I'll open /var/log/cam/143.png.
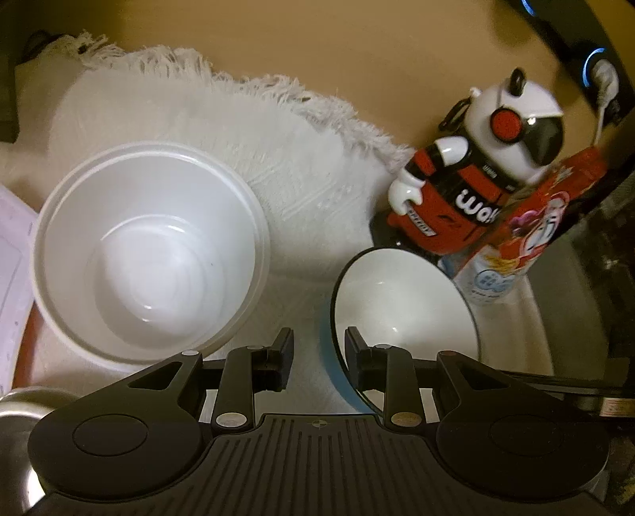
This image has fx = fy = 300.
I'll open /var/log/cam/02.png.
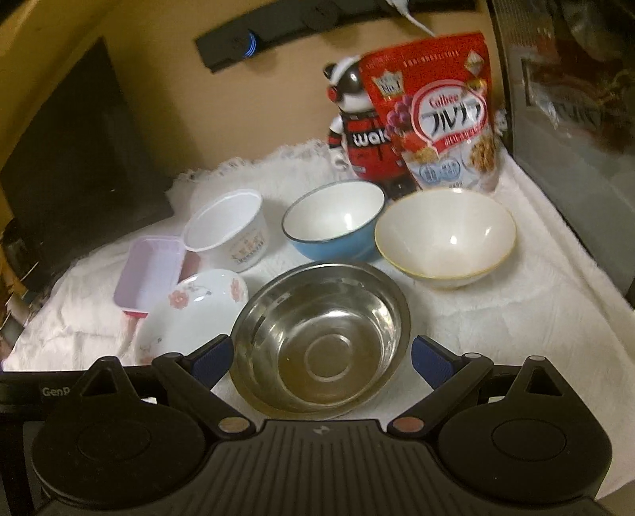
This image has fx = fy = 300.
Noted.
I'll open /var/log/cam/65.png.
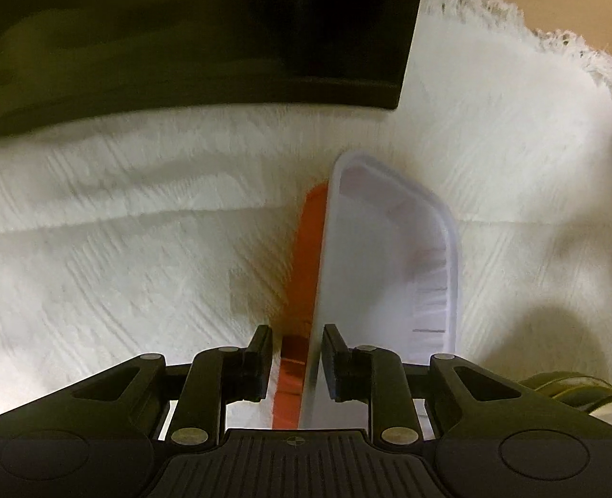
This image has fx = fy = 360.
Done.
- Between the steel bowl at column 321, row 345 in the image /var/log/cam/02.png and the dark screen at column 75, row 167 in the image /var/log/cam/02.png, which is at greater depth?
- the dark screen
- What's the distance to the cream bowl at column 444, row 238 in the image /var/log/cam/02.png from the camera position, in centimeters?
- 33.2 centimetres
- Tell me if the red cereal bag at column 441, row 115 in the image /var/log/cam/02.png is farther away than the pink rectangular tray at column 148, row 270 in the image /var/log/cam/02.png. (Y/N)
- N
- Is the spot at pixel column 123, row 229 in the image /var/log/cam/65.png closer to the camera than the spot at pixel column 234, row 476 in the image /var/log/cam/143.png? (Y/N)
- N
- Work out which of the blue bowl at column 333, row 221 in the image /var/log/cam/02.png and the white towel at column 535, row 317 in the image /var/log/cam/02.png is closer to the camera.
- the white towel
